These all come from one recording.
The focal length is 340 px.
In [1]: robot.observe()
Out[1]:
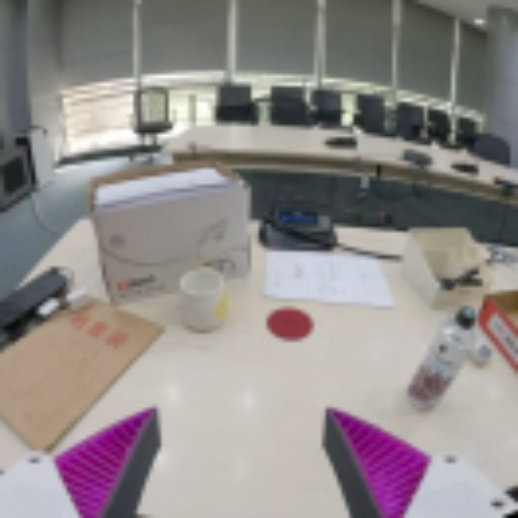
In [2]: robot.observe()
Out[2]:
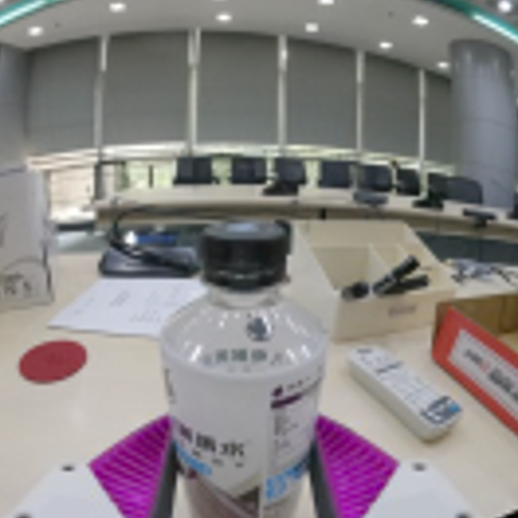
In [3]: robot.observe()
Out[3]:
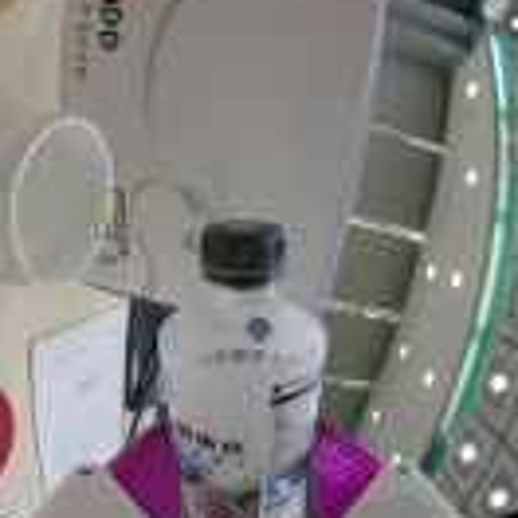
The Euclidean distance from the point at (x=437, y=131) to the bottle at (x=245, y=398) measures 5.45 m.
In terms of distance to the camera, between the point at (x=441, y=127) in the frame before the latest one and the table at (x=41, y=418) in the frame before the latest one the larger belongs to the point at (x=441, y=127) in the frame before the latest one.
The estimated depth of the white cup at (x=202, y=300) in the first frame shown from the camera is 0.60 m.
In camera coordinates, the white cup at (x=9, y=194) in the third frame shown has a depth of 0.10 m.
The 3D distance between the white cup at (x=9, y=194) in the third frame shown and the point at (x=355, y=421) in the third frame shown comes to 6.83 m.
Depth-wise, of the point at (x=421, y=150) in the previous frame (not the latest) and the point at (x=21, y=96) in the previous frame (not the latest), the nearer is the point at (x=21, y=96) in the previous frame (not the latest).
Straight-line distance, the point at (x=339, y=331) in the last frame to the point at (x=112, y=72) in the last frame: 5.54 m.
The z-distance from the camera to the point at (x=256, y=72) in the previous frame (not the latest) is 4.76 m.
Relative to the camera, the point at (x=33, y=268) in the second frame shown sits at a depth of 0.46 m.
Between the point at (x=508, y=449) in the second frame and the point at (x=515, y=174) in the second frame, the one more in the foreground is the point at (x=508, y=449) in the second frame.
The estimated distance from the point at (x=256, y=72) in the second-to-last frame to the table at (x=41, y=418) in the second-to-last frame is 5.45 m.
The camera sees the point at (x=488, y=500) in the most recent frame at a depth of 1.71 m.
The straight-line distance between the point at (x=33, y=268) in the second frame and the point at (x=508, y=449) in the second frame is 0.66 m.
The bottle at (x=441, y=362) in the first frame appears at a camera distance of 0.44 m.
